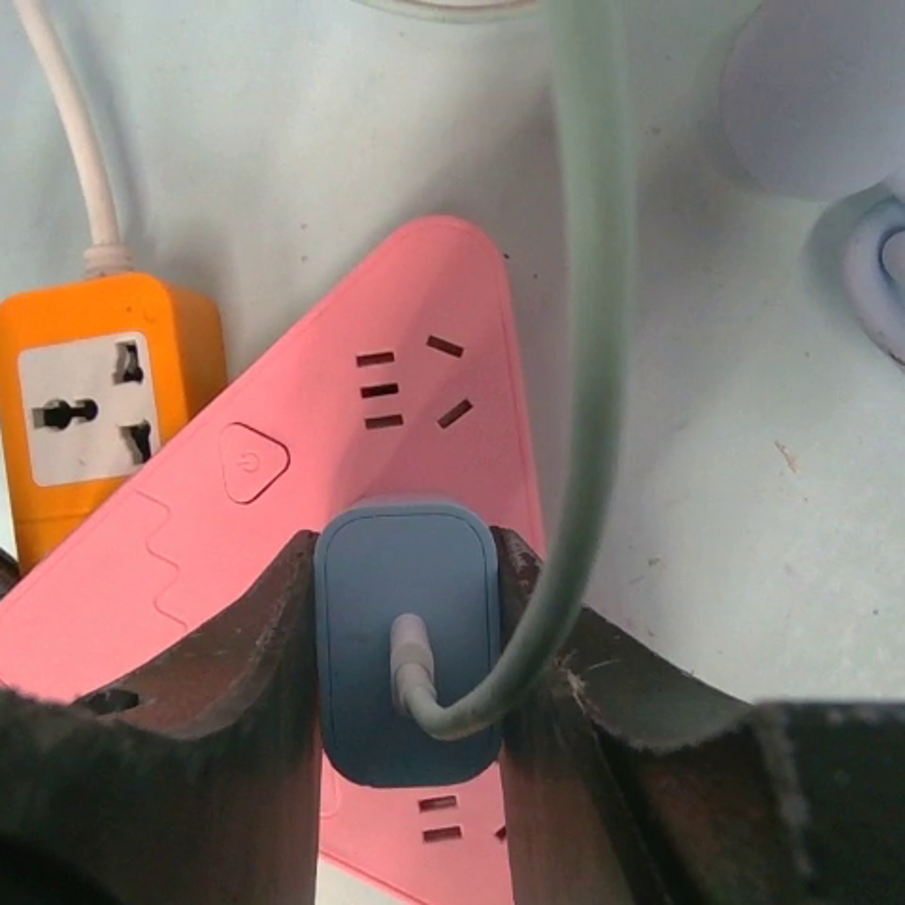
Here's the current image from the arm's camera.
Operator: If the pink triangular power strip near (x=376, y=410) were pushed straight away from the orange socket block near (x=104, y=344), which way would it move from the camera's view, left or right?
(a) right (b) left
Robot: a
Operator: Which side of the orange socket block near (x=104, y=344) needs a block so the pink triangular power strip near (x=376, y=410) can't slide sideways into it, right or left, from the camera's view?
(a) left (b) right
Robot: b
